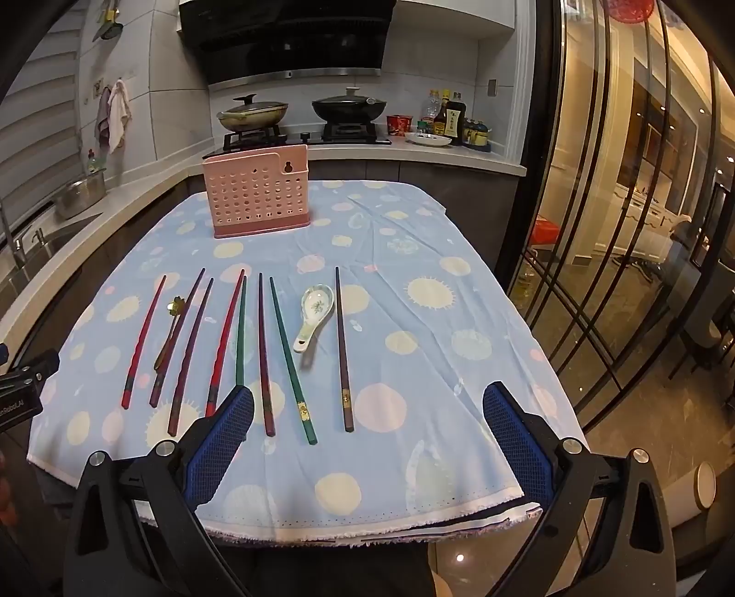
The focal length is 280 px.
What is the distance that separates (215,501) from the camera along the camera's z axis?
0.157 metres

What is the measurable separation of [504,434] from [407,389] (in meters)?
0.167

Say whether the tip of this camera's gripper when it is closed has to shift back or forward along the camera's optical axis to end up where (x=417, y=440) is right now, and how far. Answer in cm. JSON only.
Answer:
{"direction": "forward", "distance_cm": 8.5}

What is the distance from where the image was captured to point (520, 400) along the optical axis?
0.243 m

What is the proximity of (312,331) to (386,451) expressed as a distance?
0.134 meters

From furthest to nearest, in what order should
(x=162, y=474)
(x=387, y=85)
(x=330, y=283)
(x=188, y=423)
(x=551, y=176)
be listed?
(x=387, y=85)
(x=551, y=176)
(x=330, y=283)
(x=188, y=423)
(x=162, y=474)

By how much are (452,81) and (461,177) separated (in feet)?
2.459

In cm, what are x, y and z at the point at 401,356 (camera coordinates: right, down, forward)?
(3.2, 4.7, 28.4)

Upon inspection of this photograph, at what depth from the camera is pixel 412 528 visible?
0.536ft

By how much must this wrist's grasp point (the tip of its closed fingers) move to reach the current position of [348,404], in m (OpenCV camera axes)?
(-0.019, 0.045, 0.106)

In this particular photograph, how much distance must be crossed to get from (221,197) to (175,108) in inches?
37.33

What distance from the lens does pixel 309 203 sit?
0.578 metres

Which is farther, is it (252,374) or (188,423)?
(252,374)

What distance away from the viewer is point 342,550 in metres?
0.158

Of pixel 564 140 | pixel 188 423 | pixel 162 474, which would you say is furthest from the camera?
pixel 564 140

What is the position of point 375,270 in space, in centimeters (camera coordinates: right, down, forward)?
(0.9, -5.5, 39.8)

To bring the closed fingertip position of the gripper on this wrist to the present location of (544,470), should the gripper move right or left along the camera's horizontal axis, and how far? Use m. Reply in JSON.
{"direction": "right", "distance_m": 0.050}

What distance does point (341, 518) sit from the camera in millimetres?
164

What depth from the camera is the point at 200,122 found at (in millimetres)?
1016

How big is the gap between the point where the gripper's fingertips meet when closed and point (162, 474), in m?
0.096

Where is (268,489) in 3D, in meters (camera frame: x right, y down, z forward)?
(-0.076, 0.136, 0.174)

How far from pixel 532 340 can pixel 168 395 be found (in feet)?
1.343

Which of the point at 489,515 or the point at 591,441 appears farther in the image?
the point at 591,441

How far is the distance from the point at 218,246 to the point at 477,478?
49.1cm

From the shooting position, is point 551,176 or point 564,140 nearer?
point 564,140

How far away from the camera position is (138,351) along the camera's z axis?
0.254 m

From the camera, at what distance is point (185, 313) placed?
30.6 centimetres
